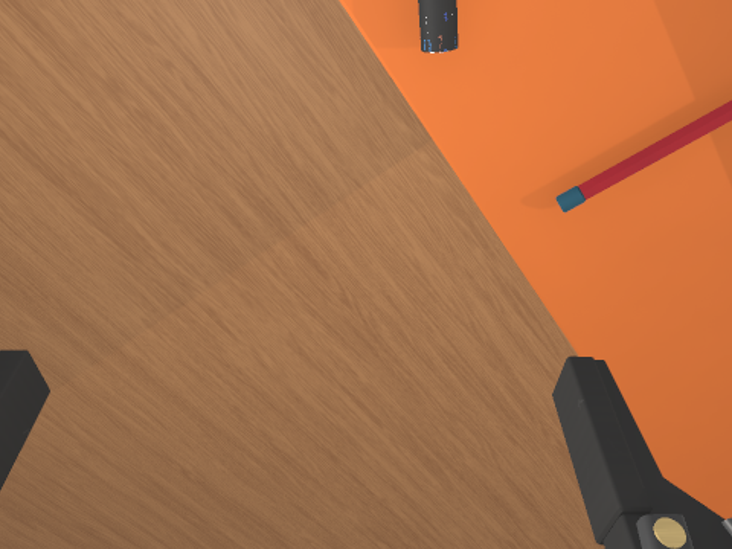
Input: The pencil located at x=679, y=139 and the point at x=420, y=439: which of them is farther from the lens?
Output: The point at x=420, y=439
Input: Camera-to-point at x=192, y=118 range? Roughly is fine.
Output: 1.1 m
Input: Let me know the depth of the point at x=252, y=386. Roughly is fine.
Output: 1.5 m
